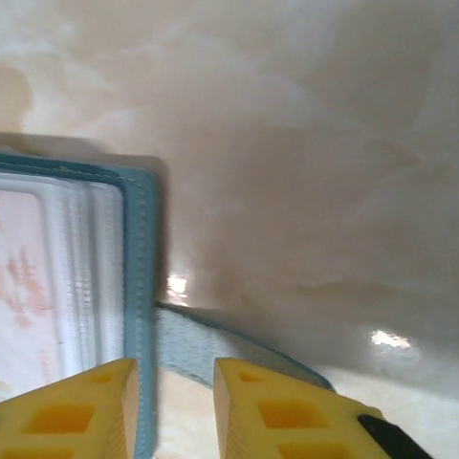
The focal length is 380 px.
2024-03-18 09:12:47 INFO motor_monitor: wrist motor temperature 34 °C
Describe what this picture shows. A blue-green card holder with clear plastic sleeves lies open on a shiny, marbled beige surface, with a short strap sticking out from its side. Two yellow gripper fingers reach in from the bottom of the view. Bright spots of light reflect off the surface.
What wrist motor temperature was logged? The logged wrist motor temperature was 34 °C.
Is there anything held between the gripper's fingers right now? Nothing appears to be gripped
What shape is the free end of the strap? Tapered or rounded
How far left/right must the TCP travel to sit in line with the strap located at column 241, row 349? 18 mm to the right
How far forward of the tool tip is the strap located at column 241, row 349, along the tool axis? 11 mm
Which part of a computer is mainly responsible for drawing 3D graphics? The graphics processor (GPU)
